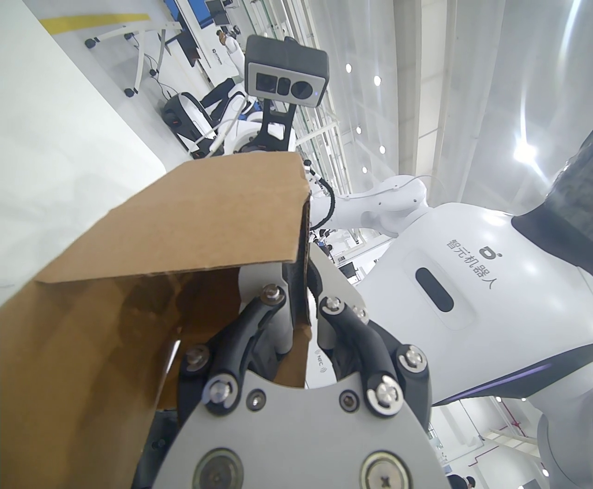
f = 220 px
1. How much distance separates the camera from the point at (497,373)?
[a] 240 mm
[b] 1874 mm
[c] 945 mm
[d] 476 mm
a
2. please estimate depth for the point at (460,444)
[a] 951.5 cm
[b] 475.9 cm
b
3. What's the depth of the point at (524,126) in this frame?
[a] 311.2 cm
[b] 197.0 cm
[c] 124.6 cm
a
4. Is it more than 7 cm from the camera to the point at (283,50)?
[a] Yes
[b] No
a
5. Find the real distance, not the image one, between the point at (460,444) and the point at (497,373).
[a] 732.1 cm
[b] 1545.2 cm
a
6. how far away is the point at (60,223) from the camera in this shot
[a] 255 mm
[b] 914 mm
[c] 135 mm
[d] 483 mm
a
